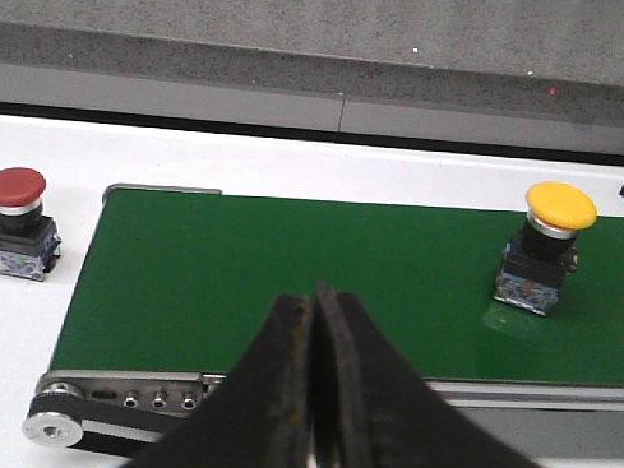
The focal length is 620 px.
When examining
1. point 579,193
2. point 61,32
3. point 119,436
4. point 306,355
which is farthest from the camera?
point 61,32

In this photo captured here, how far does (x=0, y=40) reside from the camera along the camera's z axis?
0.555m

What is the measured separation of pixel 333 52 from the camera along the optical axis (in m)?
0.569

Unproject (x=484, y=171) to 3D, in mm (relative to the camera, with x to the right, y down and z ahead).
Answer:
(171, -62, 621)

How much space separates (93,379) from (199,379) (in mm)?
51

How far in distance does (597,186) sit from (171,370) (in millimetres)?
477

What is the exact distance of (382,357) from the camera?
0.092 metres

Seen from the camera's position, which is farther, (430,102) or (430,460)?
(430,102)

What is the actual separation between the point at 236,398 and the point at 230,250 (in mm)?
320

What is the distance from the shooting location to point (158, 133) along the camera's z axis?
60.9cm

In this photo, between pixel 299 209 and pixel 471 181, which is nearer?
pixel 299 209

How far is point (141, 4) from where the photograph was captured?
0.604m

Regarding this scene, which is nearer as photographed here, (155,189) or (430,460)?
(430,460)

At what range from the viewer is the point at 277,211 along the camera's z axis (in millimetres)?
431

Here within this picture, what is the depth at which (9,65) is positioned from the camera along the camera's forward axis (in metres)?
0.575

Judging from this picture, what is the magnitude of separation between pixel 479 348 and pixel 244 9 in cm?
42.7

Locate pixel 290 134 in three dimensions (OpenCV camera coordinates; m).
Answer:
(-0.022, -0.101, 0.629)

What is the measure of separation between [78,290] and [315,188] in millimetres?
263

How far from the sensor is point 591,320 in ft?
1.261

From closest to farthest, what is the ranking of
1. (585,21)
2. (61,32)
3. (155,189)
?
(155,189), (61,32), (585,21)

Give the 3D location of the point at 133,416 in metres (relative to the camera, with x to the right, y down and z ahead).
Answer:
(-0.087, 0.088, 0.312)

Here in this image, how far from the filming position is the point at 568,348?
0.365 meters

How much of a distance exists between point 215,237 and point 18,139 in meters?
0.284
